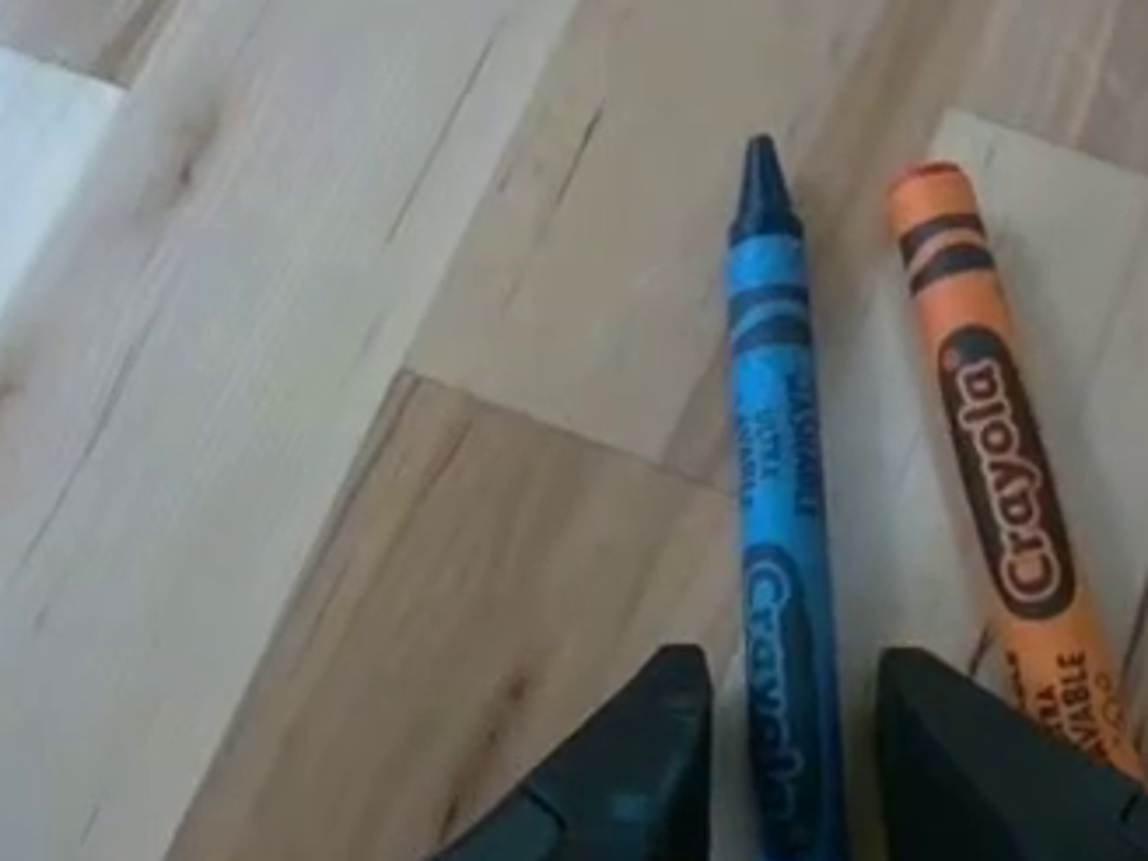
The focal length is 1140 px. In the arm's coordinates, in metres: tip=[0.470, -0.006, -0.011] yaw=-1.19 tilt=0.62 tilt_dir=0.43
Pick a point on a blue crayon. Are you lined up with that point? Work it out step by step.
Blue crayon: pixel (771, 537)
Where the gripper would land if lowered vertically: (808, 707)
Gap right in the image ≈ -0.004 m
Gap up in the image ≈ 0.015 m
Image right, in the arm's axes = (cos(yaw), sin(yaw)) = (cos(-1.19), sin(-1.19)) = (0.372, -0.928)
Image up, in the arm's axes = (-sin(yaw), cos(yaw)) = (0.928, 0.372)
Move = gap right · image right + gap up · image up = -0.004 · (0.372, -0.928) + 0.015 · (0.928, 0.372) = (0.012, 0.009) m
Goal = tip + move = (0.470, -0.006) + (0.012, 0.009) = (0.482, 0.003) m
Length of the move = √(0.012² + 0.009²) = 0.015 m
Lined up (within 0.02 m)? 0.015 < 0.02, so yes
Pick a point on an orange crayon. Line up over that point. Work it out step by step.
Orange crayon: pixel (1009, 502)
Where the gripper would land if lowered vertically: (808, 707)
Gap right in the image ≈ 0.019 m
Gap up in the image ≈ 0.018 m
Image right, in the arm's axes = (cos(yaw), sin(yaw)) = (cos(-1.19), sin(-1.19)) = (0.372, -0.928)
Image up, in the arm's axes = (-sin(yaw), cos(yaw)) = (0.928, 0.372)
Move = gap right · image right + gap up · image up = 0.019 · (0.372, -0.928) + 0.018 · (0.928, 0.372) = (0.024, -0.011) m
Goal = tip + move = (0.470, -0.006) + (0.024, -0.011) = (0.494, -0.017) m
Length of the move = √(0.024² + (-0.011)²) = 0.026 m
Already lined up (within 0.02 m)? 0.026 ≥ 0.02, so no
